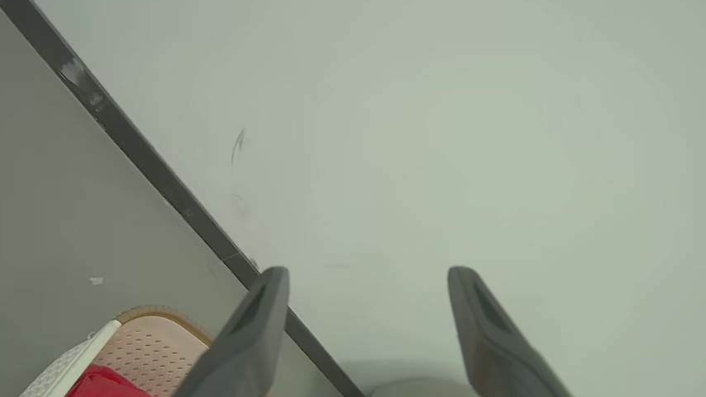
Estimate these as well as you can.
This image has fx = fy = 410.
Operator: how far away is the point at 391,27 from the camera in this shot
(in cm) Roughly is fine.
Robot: 49 centimetres
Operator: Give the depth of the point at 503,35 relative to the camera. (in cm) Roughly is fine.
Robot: 47 centimetres
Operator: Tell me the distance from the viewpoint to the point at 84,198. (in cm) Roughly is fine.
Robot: 55 centimetres
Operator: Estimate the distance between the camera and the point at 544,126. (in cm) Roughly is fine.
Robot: 51 centimetres
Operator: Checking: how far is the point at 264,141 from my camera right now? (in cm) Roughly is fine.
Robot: 60 centimetres
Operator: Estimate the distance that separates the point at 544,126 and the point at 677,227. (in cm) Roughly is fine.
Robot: 26 centimetres
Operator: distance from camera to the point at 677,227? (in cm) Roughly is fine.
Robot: 55 centimetres
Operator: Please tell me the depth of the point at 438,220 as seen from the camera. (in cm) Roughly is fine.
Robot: 61 centimetres
